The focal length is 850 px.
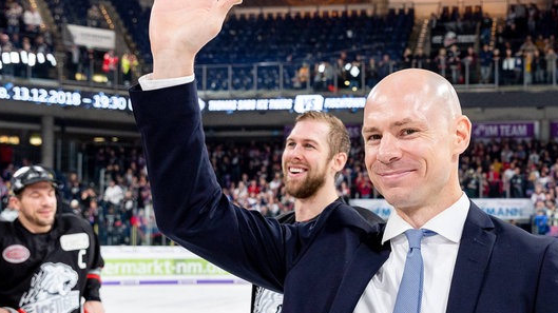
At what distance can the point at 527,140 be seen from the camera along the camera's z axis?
22964mm

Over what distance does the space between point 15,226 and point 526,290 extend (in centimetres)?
327

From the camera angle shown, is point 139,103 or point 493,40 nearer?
point 139,103

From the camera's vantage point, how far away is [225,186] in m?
21.2

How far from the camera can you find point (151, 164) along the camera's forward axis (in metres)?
1.65

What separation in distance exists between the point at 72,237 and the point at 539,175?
16756 mm

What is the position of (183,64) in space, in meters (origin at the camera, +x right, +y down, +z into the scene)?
(-0.19, -0.18, 1.66)

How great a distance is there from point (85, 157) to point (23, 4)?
5.53 metres

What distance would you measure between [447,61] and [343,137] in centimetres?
1656

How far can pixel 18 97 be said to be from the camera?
18.7 m

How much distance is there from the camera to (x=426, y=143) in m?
1.65

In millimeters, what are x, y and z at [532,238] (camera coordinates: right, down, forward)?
(476, 155, 1608)

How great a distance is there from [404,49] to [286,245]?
78.1ft

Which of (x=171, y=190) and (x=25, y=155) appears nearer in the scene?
(x=171, y=190)

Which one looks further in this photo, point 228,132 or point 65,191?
point 228,132

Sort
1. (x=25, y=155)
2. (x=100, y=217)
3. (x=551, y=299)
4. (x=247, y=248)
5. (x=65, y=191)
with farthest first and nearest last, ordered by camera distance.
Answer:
(x=25, y=155), (x=65, y=191), (x=100, y=217), (x=247, y=248), (x=551, y=299)

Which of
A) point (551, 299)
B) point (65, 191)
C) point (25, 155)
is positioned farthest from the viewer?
point (25, 155)

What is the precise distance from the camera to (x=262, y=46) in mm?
26190

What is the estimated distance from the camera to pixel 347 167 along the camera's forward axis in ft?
68.5

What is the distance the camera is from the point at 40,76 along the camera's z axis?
1940cm

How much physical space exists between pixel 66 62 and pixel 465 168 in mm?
9780

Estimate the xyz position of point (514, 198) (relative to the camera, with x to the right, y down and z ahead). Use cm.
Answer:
(478, 86, 1737)

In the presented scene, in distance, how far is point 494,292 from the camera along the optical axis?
1.54 meters
